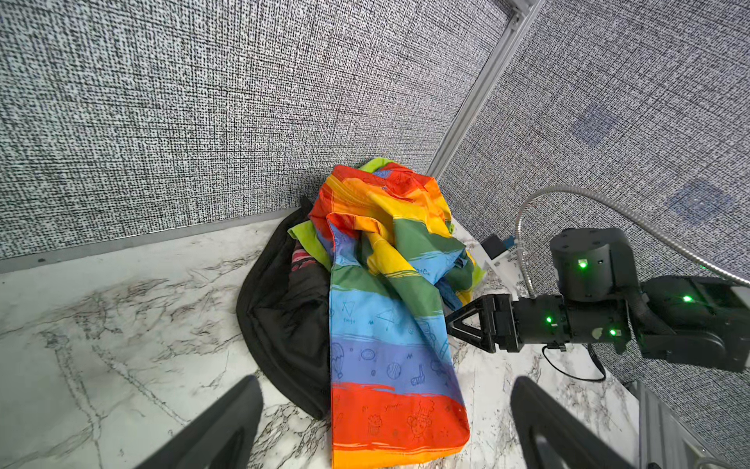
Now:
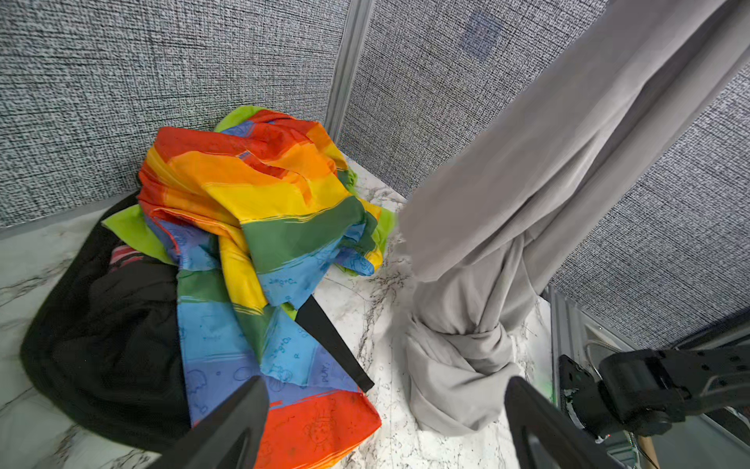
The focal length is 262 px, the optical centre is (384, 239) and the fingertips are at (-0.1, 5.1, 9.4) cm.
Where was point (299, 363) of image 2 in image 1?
[411, 361]
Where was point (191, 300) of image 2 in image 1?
[338, 288]
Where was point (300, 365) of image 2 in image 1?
[413, 363]
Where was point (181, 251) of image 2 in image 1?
[336, 250]
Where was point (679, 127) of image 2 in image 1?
out of view
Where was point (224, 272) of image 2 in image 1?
[371, 260]
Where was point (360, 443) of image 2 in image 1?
[450, 451]
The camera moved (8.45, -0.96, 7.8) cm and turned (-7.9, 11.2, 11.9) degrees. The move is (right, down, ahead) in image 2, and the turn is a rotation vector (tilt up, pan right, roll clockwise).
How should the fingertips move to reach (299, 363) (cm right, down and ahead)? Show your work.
Same point in image 1: (411, 361)
Lens distortion: small
Without the rotation = (411, 361) rotated by (7.9, -11.2, -11.9) degrees = (379, 316)
Parallax in x = 379 - 299 = 80 px
Pixels from centre = 379 - 384 = -5 px
Depth = (focal length * move right - pixels from centre * move ahead) / parallax = (262 * 8.45 - (-5) * 7.8) / 80 = (2213.9 - (-39)) / 80 = 2252.9 / 80 = 28.2 cm
Right of the camera ≈ -9.3 cm
Down from the camera ≈ 12.4 cm
From the fingertips = (right, down, depth) - fingertips = (-9.3, 12.4, 28.2) - (-0.1, 5.1, 9.4) = (-9.2, 7.3, 18.8) cm
If I closed now, would that point be between the fingertips? no
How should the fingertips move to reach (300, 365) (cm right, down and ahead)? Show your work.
Same point in image 1: (413, 363)
Lens distortion: small
Without the rotation = (413, 363) rotated by (7.9, -11.2, -11.9) degrees = (382, 318)
Parallax in x = 382 - 300 = 82 px
Pixels from centre = 382 - 384 = -2 px
Depth = (focal length * move right - pixels from centre * move ahead) / parallax = (262 * 8.45 - (-2) * 7.8) / 82 = (2213.9 - (-15.6)) / 82 = 2229.5 / 82 = 27.2 cm
Right of the camera ≈ -8.8 cm
Down from the camera ≈ 12.2 cm
From the fingertips = (right, down, depth) - fingertips = (-8.8, 12.2, 27.2) - (-0.1, 5.1, 9.4) = (-8.7, 7.1, 17.8) cm
If I closed now, would that point be between the fingertips? no
